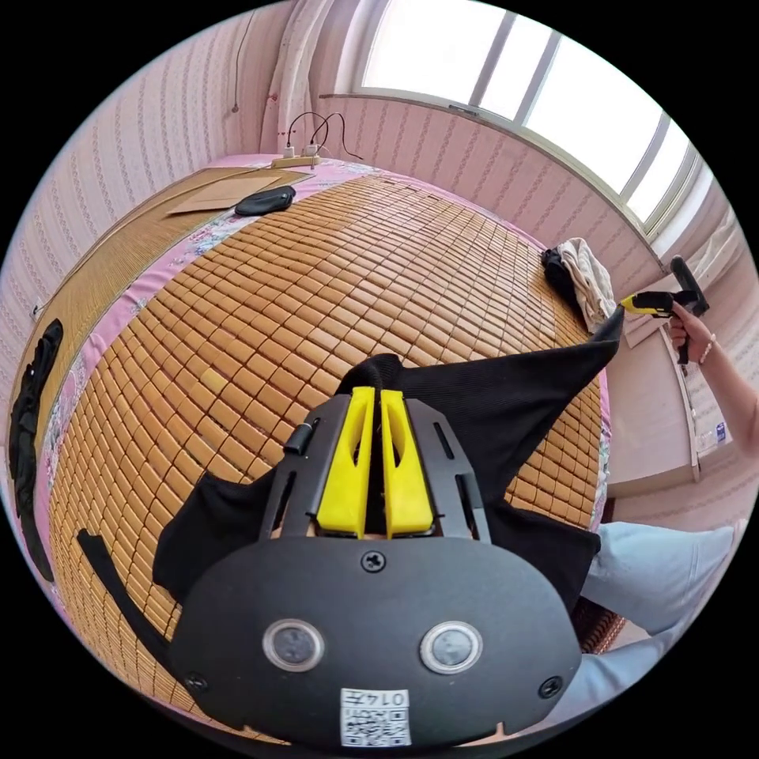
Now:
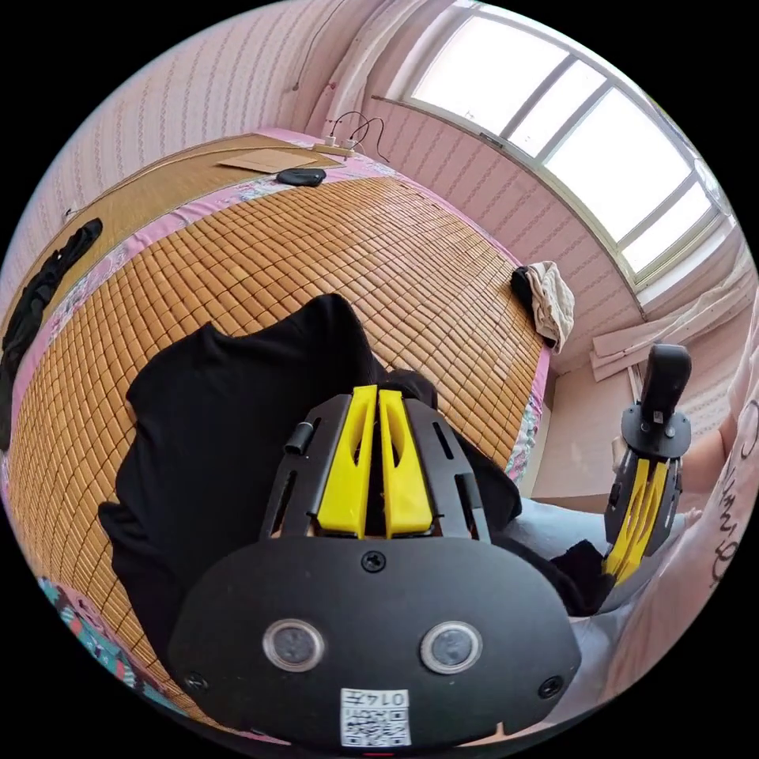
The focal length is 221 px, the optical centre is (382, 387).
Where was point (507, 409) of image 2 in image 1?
[587, 454]
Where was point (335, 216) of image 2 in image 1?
[322, 243]
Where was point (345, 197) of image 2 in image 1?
[326, 213]
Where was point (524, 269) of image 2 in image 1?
[557, 256]
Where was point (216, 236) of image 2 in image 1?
[174, 321]
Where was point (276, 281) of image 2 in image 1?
[269, 378]
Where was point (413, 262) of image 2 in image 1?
[442, 284]
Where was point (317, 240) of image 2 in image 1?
[308, 289]
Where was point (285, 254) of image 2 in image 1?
[270, 325]
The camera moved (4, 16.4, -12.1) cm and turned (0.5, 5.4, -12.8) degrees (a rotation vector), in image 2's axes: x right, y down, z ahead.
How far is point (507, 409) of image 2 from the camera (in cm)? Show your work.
In image 1: (587, 454)
Lens distortion: too large to triangulate
Estimated depth ≈ 46.3 cm
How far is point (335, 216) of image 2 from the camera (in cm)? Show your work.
In image 1: (322, 243)
Lens distortion: too large to triangulate
Estimated depth ≈ 51.6 cm
